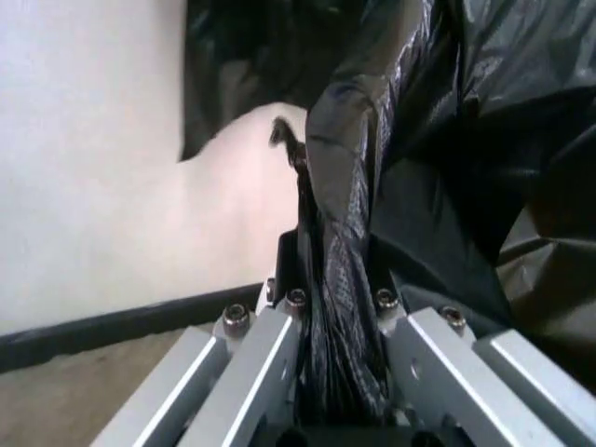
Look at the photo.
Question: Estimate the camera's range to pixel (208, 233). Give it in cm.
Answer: 44.9 centimeters

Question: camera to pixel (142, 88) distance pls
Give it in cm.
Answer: 31.6 centimeters

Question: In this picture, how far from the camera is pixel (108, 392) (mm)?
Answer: 432 millimeters

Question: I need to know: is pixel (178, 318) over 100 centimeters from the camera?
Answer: no

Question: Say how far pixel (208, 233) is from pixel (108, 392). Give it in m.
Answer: 0.223 meters

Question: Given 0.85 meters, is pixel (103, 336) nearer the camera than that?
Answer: yes

